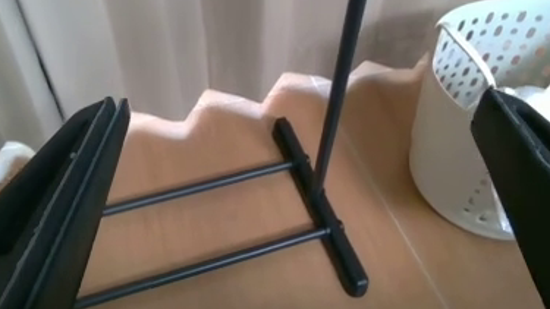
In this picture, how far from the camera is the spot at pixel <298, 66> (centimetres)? approx. 111.9 centimetres
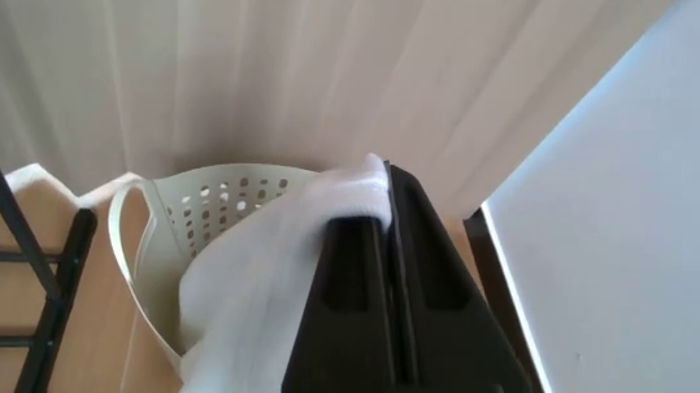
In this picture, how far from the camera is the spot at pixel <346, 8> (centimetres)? approx. 66.5 centimetres
